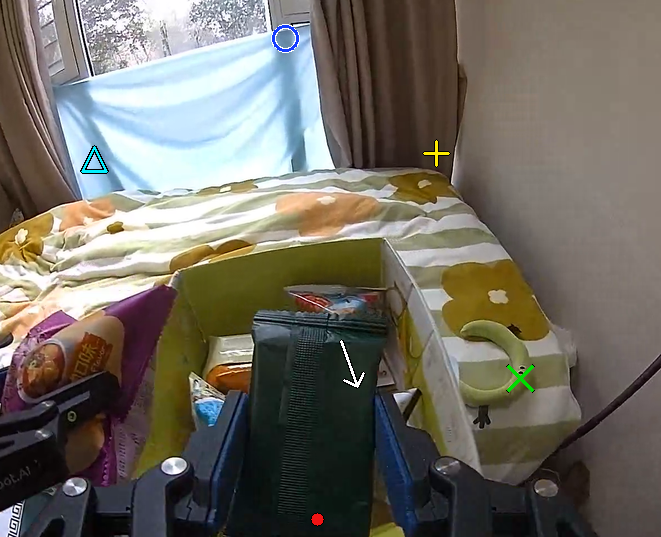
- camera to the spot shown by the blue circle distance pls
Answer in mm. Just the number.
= 1130
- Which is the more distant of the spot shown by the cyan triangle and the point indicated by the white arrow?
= spot shown by the cyan triangle
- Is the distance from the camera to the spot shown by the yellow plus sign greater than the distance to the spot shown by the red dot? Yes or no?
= yes
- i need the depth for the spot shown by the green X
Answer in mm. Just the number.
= 501
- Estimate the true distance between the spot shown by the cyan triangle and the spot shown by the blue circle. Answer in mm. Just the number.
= 984
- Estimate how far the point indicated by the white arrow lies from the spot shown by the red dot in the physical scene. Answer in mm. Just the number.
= 48
